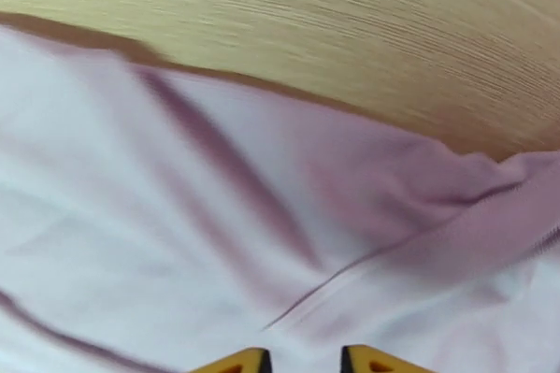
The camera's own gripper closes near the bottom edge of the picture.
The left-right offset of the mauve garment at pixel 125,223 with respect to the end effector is 78 millimeters left.
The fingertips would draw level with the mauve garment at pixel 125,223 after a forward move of 70 millimeters.
